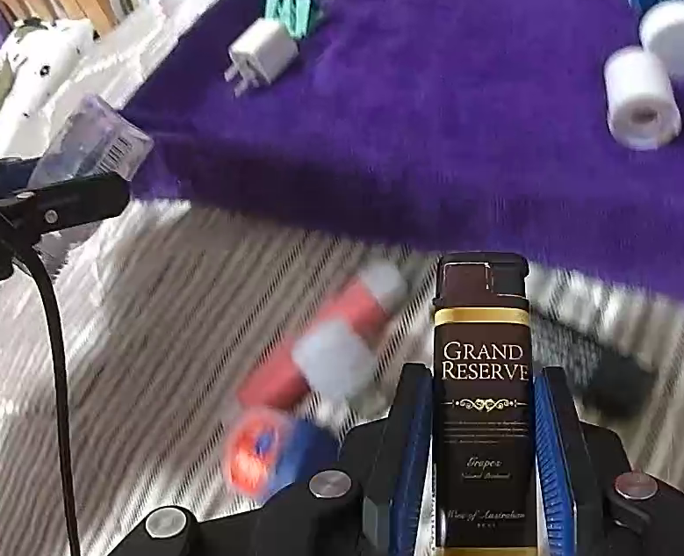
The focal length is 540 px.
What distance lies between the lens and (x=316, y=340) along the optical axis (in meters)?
0.18

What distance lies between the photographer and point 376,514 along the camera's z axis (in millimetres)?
76

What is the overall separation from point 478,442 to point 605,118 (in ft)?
0.54

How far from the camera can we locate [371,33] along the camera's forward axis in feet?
0.96

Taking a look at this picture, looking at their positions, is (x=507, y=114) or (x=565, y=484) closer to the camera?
(x=565, y=484)

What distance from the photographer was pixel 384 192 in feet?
0.64

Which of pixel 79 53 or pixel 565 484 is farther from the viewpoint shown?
pixel 79 53

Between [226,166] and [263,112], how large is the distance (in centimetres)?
6.8

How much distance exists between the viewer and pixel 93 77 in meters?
0.43

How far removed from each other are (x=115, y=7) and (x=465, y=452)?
0.65 meters

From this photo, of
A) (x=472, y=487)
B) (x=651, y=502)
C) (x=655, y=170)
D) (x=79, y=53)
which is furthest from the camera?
(x=79, y=53)

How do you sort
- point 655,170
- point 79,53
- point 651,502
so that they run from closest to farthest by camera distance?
point 651,502 → point 655,170 → point 79,53

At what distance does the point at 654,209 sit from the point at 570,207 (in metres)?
0.03

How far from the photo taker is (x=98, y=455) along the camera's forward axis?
221mm

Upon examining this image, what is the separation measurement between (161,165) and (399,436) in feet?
0.71

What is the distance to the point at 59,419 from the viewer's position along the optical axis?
0.753ft

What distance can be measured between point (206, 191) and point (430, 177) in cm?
12.3

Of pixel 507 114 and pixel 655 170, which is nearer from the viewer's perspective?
pixel 655 170

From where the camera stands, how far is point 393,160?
7.46 inches

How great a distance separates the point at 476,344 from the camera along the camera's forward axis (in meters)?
0.12

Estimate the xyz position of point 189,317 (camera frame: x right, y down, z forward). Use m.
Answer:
(-0.070, 0.018, 0.240)

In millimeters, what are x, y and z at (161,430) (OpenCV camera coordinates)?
(-79, 64, 215)

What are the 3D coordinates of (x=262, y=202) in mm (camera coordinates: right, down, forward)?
(-36, -33, 238)
